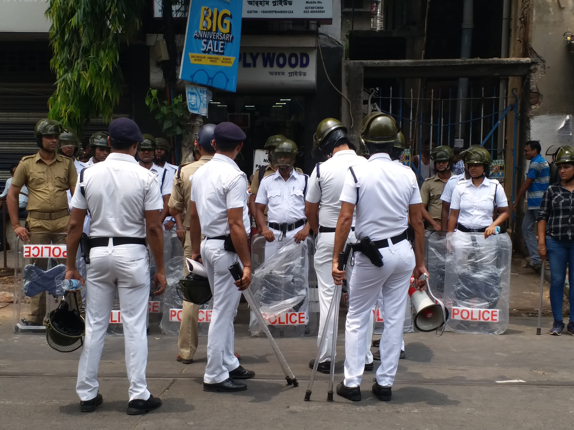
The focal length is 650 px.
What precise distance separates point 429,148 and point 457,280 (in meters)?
5.11

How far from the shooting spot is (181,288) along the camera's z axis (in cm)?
478

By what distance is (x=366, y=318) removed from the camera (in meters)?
4.57

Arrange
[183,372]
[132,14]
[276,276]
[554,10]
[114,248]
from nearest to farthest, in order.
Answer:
[114,248]
[183,372]
[276,276]
[132,14]
[554,10]

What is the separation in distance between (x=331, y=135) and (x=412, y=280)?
1740 mm

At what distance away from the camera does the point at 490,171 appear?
10.1 metres

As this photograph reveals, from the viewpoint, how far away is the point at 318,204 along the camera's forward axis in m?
5.42

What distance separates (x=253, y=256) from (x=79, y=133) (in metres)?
3.53

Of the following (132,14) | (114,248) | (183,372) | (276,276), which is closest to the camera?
(114,248)

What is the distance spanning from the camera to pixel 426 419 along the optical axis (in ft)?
14.1

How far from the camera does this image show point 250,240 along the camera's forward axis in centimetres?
724

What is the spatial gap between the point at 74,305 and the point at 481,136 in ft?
28.5

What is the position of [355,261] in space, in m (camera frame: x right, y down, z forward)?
(0.48, 0.33, 4.56)

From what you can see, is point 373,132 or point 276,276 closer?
point 373,132

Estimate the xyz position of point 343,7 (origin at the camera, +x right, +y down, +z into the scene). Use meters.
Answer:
(1.82, -6.66, 20.72)

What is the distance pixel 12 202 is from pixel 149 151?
1.52 m

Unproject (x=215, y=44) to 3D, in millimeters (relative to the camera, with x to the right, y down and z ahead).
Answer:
(-890, -2113, 8031)

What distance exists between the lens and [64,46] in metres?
8.66

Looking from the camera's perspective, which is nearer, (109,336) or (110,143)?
(110,143)

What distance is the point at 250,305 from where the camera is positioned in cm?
477

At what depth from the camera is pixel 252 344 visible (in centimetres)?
625

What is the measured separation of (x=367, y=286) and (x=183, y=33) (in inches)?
261
